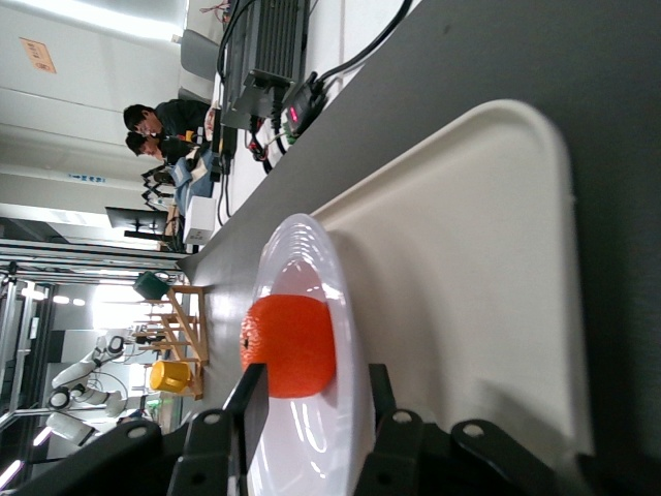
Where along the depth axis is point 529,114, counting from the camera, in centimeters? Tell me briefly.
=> Around 14.1 centimetres.
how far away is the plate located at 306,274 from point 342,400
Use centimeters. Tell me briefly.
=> Best guess: 11.4 centimetres.
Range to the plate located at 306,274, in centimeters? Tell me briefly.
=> The depth is 28.3 centimetres.
